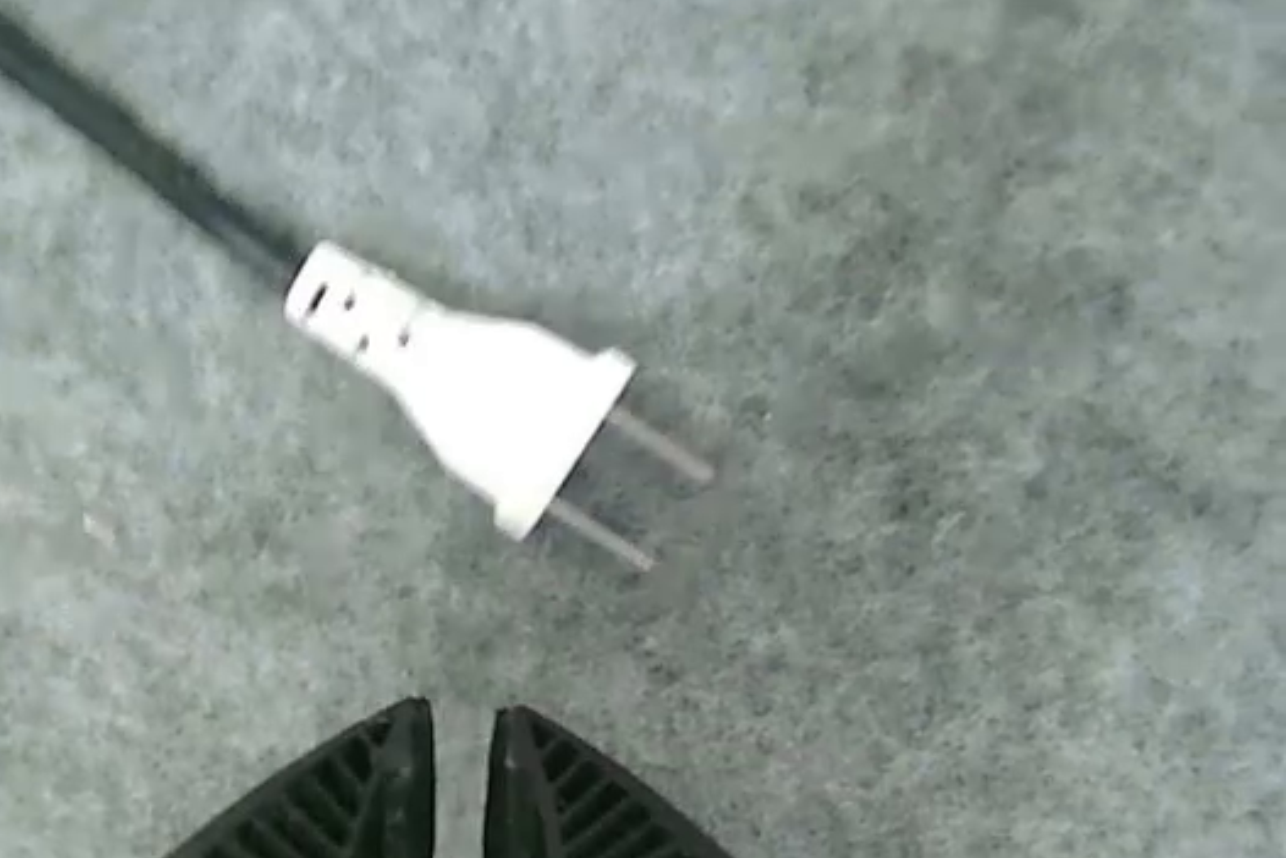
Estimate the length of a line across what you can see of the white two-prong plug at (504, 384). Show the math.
Actual size ≈ 1.9 cm
Edges: (435, 455), (554, 335)
Size in the image = √((554 − 435)² + (455 − 335)²) = 169 px
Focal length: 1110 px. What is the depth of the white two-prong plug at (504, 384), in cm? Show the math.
Depth = focal length × actual size ÷ size in the image = 1110 × 1.9 ÷ 169 = 12.5 cm
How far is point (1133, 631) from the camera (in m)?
0.147
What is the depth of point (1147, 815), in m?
0.150
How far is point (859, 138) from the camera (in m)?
0.137
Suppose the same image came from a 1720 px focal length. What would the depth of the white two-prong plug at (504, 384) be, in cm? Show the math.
Depth = focal length × actual size ÷ size in the image = 1720 × 1.9 ÷ 169 = 19.3 cm
